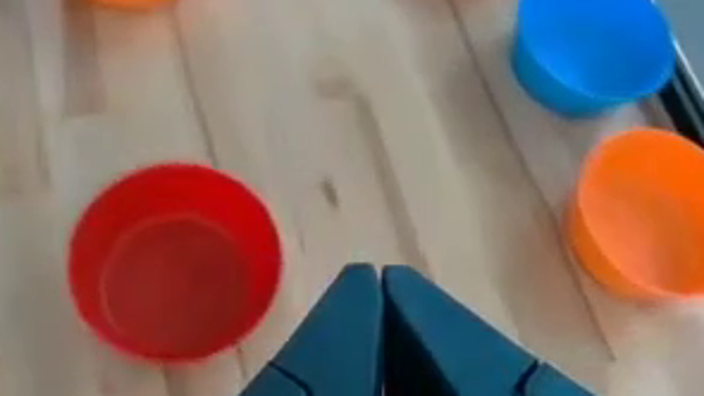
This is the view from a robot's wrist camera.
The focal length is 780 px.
Does the right half of the photo contain more or less of the red mini bowl seen at (175,258) than the left half? Answer: less
Does hugging the right side of the frame give more or less clearance from the blue mini bowl seen at (595,56) than hugging the left side? Answer: less
If a printed copy of the photo were rotated by 180 degrees twice, where would the red mini bowl seen at (175,258) be, right or left? Answer: left
